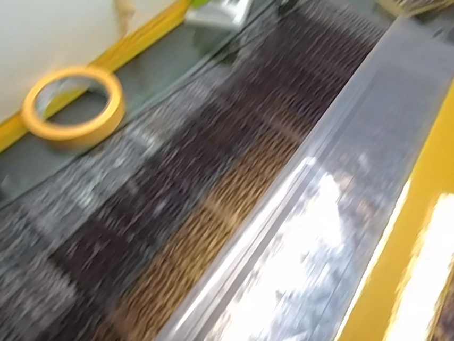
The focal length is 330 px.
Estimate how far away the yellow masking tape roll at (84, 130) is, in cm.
35.5
